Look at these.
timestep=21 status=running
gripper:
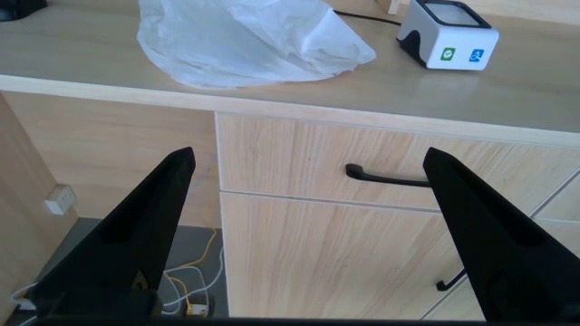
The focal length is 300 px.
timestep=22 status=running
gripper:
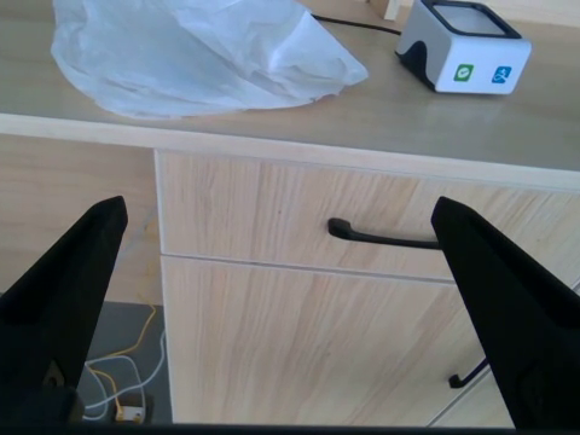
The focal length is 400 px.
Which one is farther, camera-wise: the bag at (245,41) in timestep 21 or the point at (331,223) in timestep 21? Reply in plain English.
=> Of the bag at (245,41) in timestep 21 and the point at (331,223) in timestep 21, the camera is farther from the point at (331,223) in timestep 21.
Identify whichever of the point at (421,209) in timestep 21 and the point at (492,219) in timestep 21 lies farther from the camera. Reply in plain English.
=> Comparing the point at (492,219) in timestep 21 and the point at (421,209) in timestep 21, the more distant object is the point at (421,209) in timestep 21.
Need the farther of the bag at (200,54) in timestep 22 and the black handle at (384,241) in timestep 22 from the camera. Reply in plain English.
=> Between the bag at (200,54) in timestep 22 and the black handle at (384,241) in timestep 22, the object deeper in the scene is the black handle.
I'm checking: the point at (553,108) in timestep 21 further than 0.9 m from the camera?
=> no
